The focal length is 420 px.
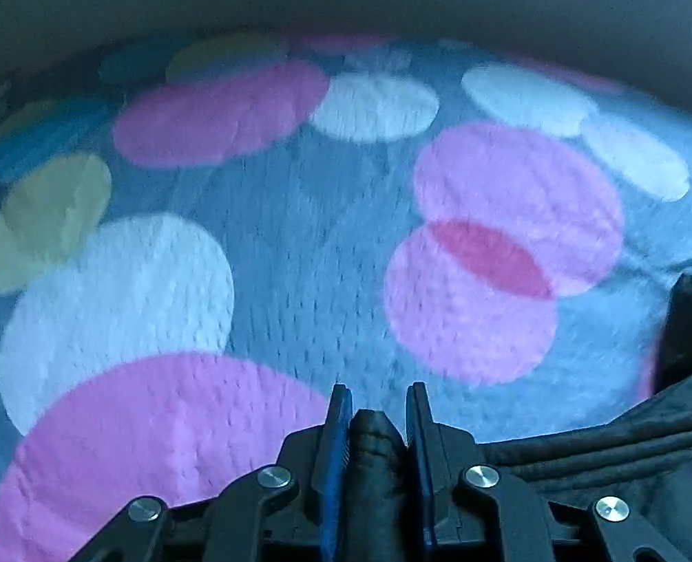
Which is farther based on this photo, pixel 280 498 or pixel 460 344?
pixel 460 344

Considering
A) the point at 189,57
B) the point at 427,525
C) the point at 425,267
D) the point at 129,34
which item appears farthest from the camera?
the point at 129,34

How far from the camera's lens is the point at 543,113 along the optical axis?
0.253m

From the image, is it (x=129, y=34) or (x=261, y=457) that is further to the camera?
(x=129, y=34)

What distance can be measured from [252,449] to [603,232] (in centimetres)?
19.1

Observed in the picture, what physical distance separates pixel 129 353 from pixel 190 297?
0.034 meters

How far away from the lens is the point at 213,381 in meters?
0.145

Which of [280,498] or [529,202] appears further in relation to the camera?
[529,202]

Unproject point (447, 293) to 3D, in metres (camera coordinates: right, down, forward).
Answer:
(0.041, 0.005, 0.169)

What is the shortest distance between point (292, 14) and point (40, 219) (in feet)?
1.032

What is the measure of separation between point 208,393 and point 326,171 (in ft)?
0.406

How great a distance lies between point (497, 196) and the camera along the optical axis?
0.202 metres

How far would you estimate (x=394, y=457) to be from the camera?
0.097 meters

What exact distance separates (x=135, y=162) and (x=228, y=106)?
71 mm

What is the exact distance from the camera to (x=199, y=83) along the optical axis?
27.7cm

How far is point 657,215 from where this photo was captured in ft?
0.645

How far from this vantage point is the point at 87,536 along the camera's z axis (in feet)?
0.345

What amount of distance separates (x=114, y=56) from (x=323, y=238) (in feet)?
1.092

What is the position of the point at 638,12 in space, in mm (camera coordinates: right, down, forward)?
(305, -296, 306)

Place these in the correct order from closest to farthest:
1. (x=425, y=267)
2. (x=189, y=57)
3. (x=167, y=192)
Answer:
(x=425, y=267) < (x=167, y=192) < (x=189, y=57)

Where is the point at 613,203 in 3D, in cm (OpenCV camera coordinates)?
(14.8, -4.5, 20.1)

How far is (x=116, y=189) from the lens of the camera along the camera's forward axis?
0.680ft

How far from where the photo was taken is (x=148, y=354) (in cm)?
15.0
